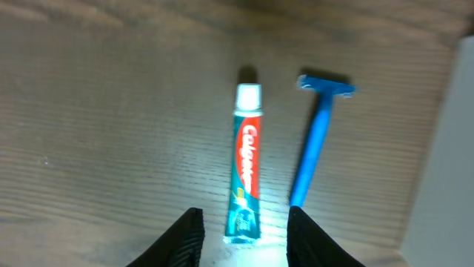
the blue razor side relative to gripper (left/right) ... Right
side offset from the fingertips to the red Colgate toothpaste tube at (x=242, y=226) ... Right 4 mm
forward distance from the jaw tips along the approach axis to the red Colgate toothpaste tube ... 84 mm
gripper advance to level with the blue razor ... 109 mm
